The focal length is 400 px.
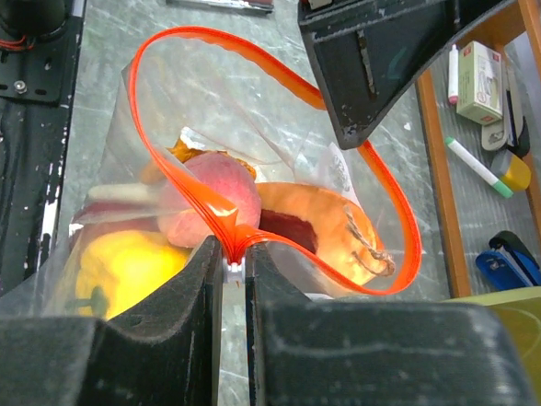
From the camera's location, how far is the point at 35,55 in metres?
0.398

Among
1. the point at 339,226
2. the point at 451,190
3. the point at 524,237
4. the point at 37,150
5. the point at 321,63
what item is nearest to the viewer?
the point at 321,63

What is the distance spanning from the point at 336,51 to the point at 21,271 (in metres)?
0.331

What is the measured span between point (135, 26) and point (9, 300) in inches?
12.86

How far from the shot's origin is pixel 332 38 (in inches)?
6.59

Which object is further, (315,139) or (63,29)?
(315,139)

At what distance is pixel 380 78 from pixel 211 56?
339 mm

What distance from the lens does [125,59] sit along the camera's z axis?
444 millimetres

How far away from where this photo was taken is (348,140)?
22.3 cm

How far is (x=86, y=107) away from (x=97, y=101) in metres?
0.012

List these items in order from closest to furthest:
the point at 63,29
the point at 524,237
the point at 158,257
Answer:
the point at 158,257, the point at 63,29, the point at 524,237

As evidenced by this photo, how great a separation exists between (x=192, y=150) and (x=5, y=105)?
0.236 meters

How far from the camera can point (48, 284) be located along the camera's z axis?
35.3 centimetres

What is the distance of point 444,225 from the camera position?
0.526 meters

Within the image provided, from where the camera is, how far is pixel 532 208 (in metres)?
0.599

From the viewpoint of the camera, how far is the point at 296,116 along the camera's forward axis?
0.507 m

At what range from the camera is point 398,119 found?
56.9cm

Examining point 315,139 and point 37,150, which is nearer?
point 37,150

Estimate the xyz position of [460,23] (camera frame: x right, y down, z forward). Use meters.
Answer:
(0.080, -0.076, 0.169)

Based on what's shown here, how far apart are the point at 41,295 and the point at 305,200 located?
26.2 cm

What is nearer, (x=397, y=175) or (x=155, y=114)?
(x=155, y=114)

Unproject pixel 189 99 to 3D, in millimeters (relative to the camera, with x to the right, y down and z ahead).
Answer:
(-94, -120, 459)

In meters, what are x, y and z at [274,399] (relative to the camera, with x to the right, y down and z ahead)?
(0.000, 0.015, 0.030)
